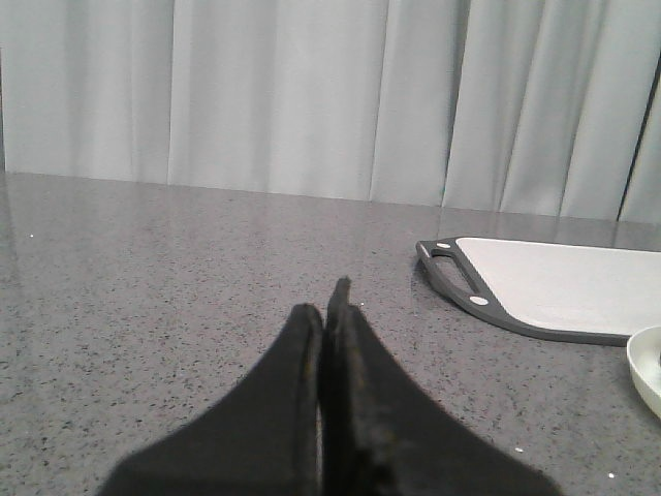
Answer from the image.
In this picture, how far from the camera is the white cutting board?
481 mm

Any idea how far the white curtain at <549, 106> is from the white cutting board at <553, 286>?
383 mm

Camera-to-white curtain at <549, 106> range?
760 mm

